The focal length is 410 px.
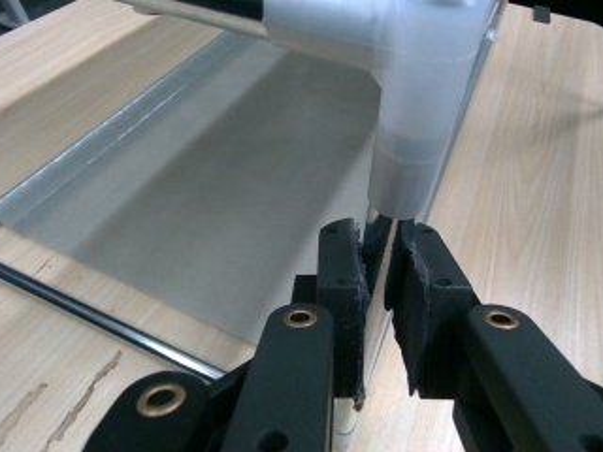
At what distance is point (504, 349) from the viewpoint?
61 mm

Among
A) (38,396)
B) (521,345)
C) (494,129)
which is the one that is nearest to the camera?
(521,345)

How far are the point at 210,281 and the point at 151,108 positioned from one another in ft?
0.640

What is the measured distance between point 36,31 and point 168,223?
1.057 feet

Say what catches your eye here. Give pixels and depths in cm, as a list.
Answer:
- white corner joint (411,85): 6.6 cm

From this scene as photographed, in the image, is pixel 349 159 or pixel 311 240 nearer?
pixel 311 240

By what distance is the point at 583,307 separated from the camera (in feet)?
0.799

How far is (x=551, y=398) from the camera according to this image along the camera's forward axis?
0.051 meters

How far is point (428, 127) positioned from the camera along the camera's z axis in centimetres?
7.1

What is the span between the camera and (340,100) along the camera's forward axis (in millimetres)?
381

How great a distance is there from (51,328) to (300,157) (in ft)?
0.661

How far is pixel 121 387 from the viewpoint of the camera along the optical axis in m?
0.221

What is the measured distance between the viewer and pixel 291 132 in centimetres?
35.2

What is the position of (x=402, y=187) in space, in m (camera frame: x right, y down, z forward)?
(0.020, -0.008, 0.080)

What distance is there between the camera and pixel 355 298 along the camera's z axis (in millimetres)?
78

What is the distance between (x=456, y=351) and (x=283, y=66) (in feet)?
1.284

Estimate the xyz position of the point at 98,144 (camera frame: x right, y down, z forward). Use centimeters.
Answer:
(-16.1, -6.6, 34.3)

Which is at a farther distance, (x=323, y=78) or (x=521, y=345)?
(x=323, y=78)
